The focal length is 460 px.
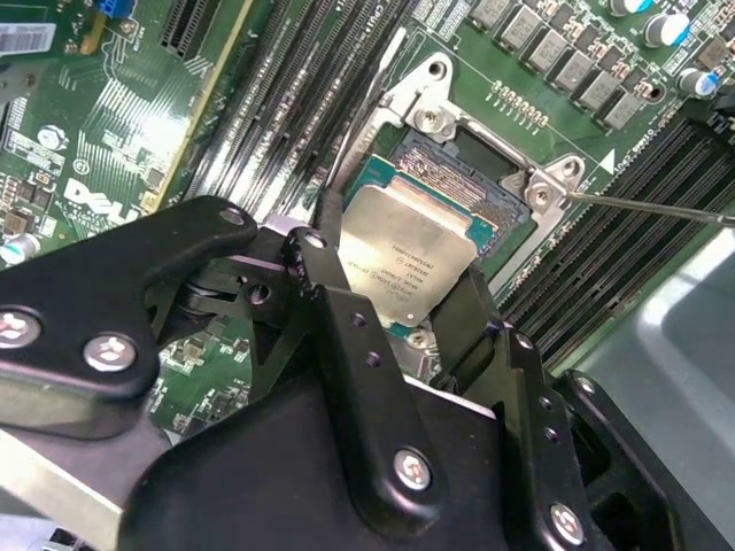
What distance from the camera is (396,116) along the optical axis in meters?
0.145

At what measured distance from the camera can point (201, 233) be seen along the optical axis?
93 millimetres

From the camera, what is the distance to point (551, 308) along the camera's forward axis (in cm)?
17.9

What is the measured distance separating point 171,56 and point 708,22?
0.161 metres

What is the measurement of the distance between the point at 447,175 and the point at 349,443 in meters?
0.108

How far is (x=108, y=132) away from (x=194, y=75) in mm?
35

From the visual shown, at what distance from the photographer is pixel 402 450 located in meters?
0.063

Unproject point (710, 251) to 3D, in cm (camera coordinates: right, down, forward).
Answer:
(13.0, -0.8, 16.9)

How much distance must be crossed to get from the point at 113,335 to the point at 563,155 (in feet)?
0.473

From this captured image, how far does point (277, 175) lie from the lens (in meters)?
0.153

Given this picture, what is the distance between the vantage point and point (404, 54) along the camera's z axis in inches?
5.39

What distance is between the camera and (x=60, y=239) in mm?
165

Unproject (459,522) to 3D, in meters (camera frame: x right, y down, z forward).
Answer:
(0.014, 0.036, 0.065)

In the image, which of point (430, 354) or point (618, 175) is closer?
point (618, 175)

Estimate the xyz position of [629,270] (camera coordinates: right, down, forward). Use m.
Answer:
(0.101, -0.001, 0.172)

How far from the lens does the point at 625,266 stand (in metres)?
0.171

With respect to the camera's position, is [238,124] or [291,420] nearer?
[291,420]

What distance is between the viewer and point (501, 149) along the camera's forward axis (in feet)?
0.470

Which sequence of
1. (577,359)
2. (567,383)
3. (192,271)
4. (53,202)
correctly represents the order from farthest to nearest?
(577,359) > (53,202) > (567,383) > (192,271)

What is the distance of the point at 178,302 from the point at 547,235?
128 mm

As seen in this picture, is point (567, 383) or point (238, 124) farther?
point (238, 124)

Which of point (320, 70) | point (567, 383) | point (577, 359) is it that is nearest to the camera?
point (567, 383)
